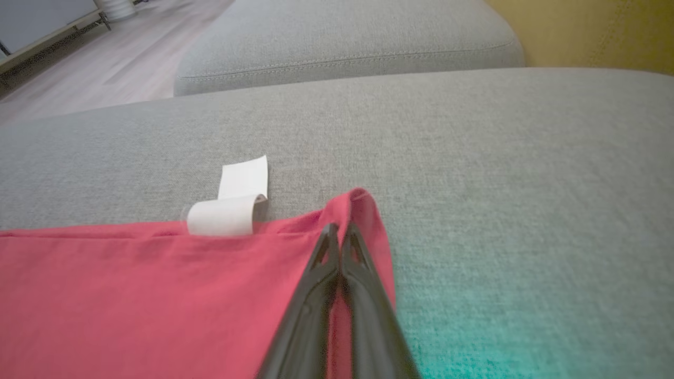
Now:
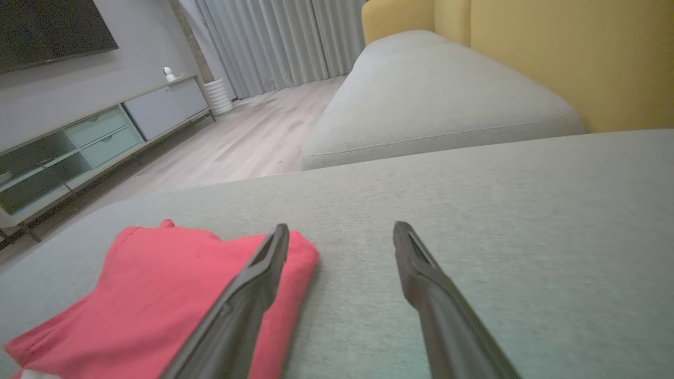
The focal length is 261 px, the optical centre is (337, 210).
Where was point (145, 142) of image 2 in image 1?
[7, 56]
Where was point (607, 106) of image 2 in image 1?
[554, 34]
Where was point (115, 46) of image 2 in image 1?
out of view
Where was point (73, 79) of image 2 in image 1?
out of view
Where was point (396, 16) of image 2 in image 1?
out of view
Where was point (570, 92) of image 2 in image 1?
[515, 15]
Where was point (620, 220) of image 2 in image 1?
[558, 212]
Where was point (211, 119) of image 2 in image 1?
[105, 26]
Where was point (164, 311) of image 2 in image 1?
out of view
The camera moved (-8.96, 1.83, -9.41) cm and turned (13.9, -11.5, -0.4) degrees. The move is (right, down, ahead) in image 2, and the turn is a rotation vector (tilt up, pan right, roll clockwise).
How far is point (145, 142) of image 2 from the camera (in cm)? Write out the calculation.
In image 1: (7, 56)
Lens distortion: too large to triangulate
Depth by eye ≈ 202.4 cm
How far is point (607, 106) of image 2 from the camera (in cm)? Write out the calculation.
In image 1: (554, 34)
Lens distortion: too large to triangulate
Depth by eye ≈ 41.5 cm
